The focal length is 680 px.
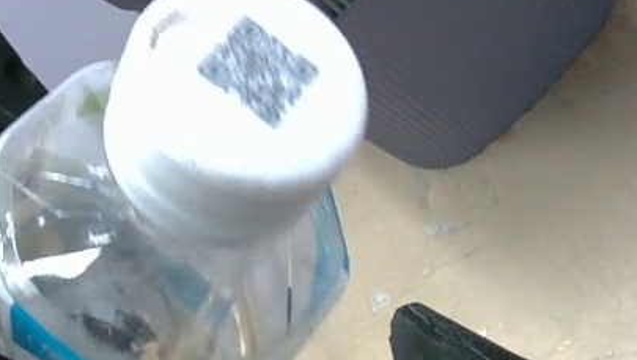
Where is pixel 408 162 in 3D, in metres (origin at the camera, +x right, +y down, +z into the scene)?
(0.066, -0.012, 0.550)

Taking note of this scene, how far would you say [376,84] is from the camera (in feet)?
1.404

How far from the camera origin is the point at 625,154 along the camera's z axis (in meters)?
0.470

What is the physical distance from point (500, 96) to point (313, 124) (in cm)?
41.1

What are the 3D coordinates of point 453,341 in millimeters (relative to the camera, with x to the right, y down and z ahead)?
(23, 28, 120)

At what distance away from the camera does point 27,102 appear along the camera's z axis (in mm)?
168

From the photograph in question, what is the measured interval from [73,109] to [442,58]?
345 millimetres

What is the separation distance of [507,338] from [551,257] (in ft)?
0.197

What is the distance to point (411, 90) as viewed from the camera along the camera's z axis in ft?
1.456

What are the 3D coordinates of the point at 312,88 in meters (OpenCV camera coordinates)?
(-0.001, -0.013, 0.104)

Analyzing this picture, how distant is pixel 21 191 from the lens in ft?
0.369

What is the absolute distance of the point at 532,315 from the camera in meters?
0.462

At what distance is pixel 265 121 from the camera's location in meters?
0.101

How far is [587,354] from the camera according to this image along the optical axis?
0.433m

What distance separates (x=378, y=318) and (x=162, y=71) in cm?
45.0

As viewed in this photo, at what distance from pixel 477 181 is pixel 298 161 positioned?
0.439 m

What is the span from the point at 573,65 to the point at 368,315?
8.96 inches

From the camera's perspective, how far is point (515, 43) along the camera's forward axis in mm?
465
